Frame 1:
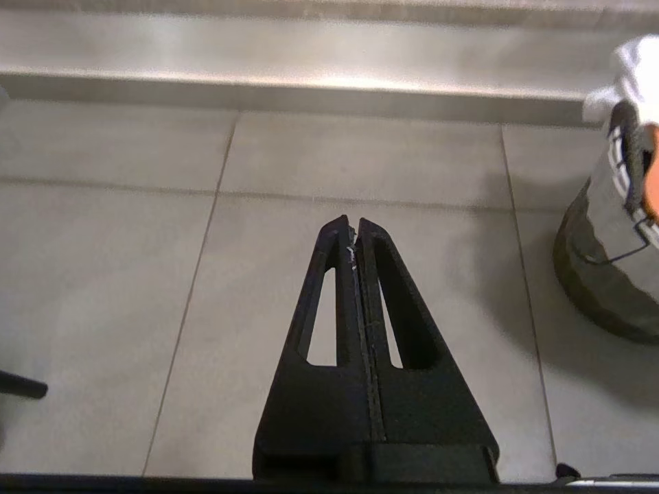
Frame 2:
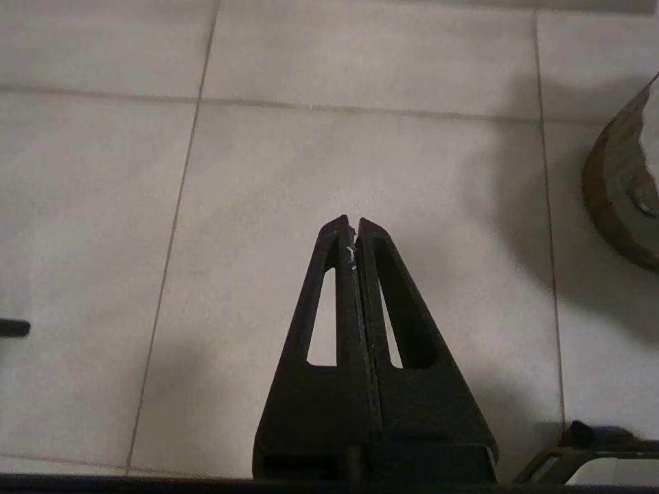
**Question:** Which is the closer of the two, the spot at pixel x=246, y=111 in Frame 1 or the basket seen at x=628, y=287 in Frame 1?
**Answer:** The basket seen at x=628, y=287 in Frame 1.

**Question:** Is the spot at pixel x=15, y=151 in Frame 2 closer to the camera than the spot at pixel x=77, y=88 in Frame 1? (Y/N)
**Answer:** Y.

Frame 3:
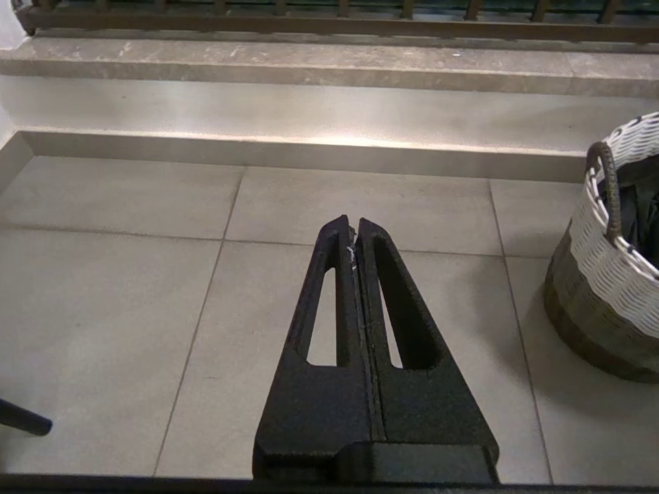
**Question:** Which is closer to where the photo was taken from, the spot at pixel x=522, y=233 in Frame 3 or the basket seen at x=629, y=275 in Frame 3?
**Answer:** The basket seen at x=629, y=275 in Frame 3.

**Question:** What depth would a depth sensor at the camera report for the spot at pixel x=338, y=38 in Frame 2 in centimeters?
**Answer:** 82.1 cm.

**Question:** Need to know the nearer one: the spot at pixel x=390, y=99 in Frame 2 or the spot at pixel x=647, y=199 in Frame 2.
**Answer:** The spot at pixel x=647, y=199 in Frame 2.

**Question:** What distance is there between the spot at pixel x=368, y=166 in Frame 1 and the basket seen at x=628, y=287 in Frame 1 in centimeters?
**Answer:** 52.0 cm.

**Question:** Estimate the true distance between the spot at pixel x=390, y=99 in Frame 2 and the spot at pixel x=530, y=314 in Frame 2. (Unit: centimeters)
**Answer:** 42.2 cm.

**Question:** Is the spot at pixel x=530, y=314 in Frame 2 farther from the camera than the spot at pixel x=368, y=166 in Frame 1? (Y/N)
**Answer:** N.

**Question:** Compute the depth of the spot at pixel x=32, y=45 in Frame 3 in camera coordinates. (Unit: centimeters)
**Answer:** 94.1 cm.

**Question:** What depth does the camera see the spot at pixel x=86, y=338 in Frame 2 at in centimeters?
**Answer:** 66.5 cm.

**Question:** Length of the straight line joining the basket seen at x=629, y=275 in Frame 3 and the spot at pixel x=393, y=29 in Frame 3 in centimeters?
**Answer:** 63.9 cm.

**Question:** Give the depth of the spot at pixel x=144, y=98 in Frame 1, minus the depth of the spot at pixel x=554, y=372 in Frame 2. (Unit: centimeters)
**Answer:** 36.0 cm.

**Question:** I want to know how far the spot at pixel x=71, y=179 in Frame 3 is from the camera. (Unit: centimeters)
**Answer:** 108.0 cm.

